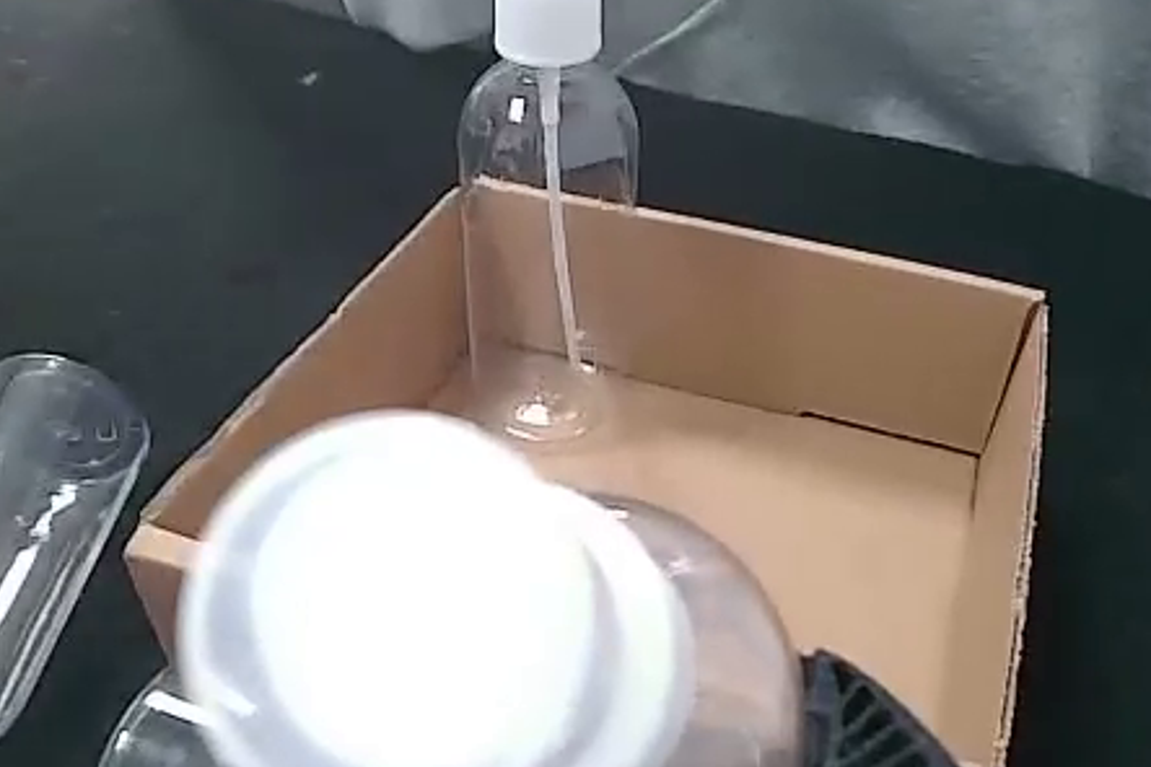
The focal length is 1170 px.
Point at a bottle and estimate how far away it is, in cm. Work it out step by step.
Position in the image: (548, 123)
Opposite edges: (460, 160), (636, 160)
Span in pixels = 636 - 460 = 176 px
Real span ≈ 4.2 cm
Distance from the camera = focal length × real span / span in pixels = 1170 × 4.2 / 176 = 27.9 cm
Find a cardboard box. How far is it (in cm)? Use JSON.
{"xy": [823, 402], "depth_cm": 32.2}
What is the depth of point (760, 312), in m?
0.31
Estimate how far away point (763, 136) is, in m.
0.44
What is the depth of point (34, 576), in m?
0.26
